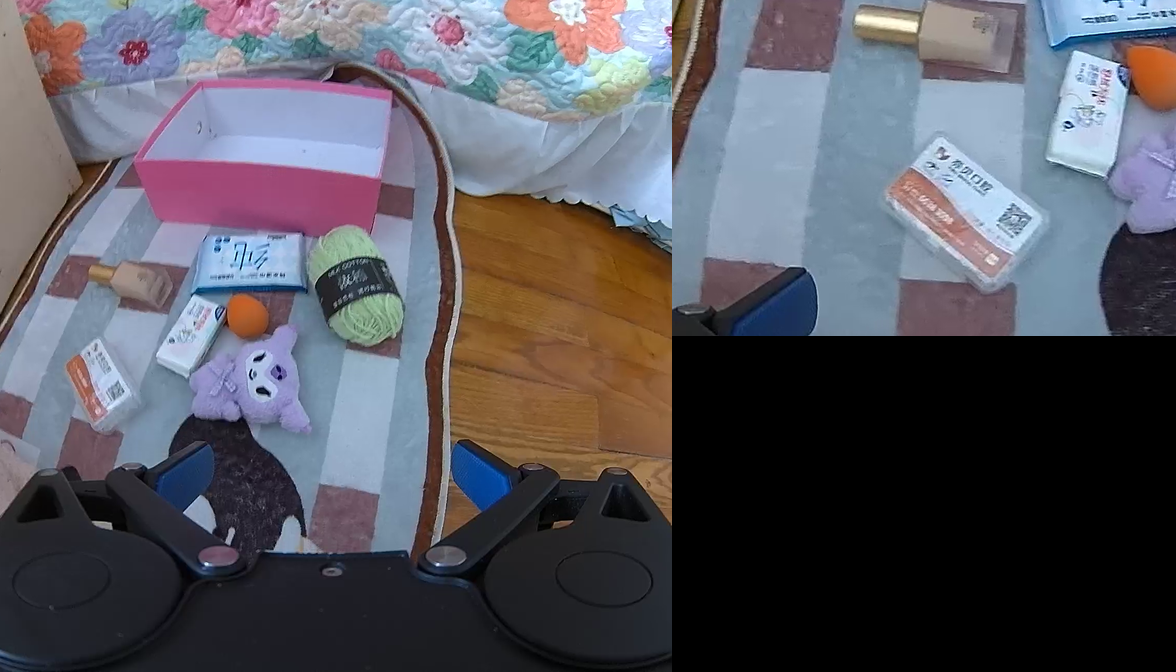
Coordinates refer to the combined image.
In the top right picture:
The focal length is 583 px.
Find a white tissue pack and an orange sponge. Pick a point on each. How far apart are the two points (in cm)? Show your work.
White tissue pack: at (1088, 115), depth ~ 37.1 cm
Orange sponge: at (1159, 77), depth ~ 37.7 cm
Offset across the image ~ 5.6 cm
Depth offset = 37.7 - 37.1 = 0.6 cm
Distance = sqrt(offset across the image**2 + depth offset**2) = sqrt(5.6**2 + 0.6**2) = 5.6 cm
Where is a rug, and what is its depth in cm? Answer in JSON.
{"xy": [834, 94], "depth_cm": 38.2}
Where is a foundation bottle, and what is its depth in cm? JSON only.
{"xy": [943, 31], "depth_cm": 37.0}
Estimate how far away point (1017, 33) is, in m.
0.411
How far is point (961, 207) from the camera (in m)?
0.333
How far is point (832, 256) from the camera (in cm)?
34.5
